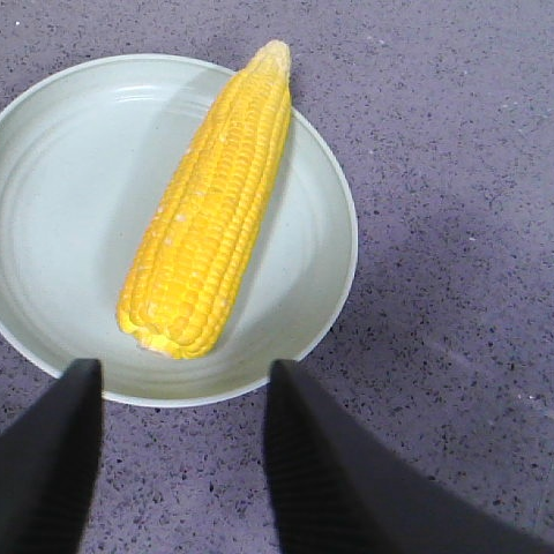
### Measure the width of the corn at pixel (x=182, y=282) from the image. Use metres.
0.045 metres

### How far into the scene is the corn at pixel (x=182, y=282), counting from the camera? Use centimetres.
23.8 centimetres

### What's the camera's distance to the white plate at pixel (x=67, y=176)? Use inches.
11.8 inches

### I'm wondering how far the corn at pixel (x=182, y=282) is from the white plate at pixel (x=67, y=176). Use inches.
4.0 inches

